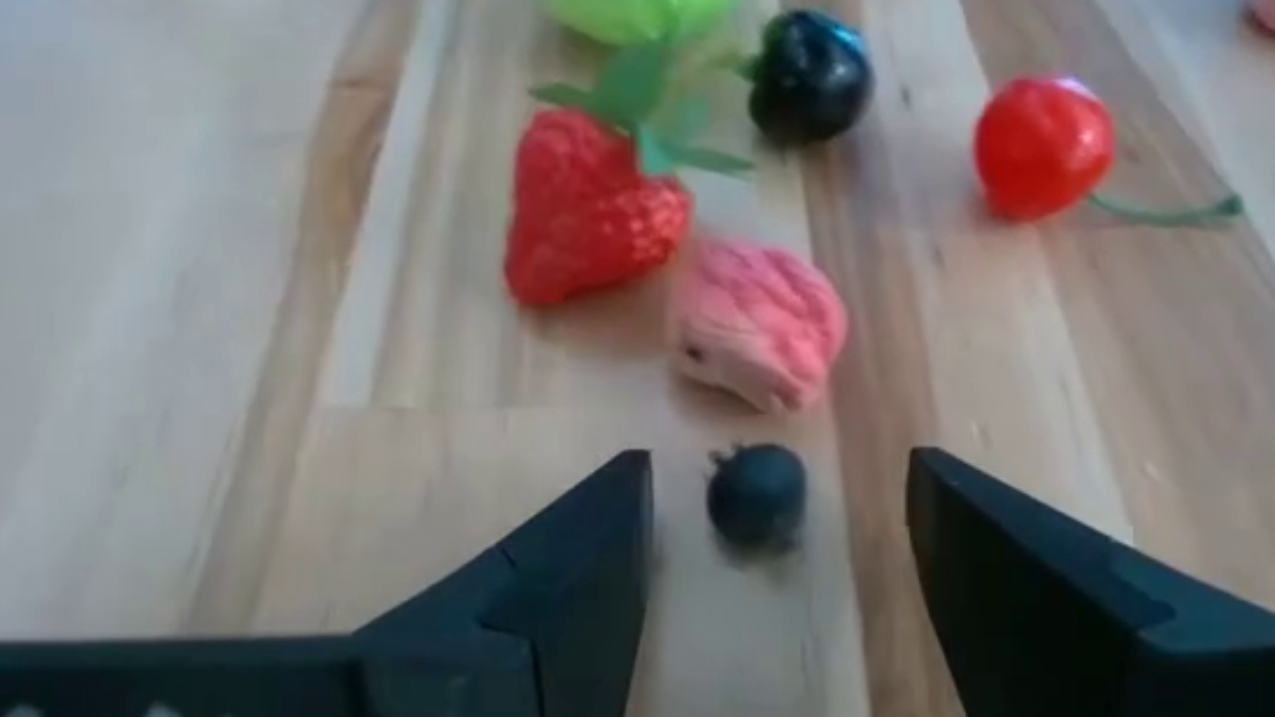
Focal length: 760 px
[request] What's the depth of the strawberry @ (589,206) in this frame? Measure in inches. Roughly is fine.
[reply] The camera is 5 in from the strawberry @ (589,206).
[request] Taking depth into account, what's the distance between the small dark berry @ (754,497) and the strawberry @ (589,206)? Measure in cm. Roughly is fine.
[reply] Looks like 5 cm.
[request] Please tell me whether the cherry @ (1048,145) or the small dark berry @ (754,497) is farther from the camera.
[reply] the cherry
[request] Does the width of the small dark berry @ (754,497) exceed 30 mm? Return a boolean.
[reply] False
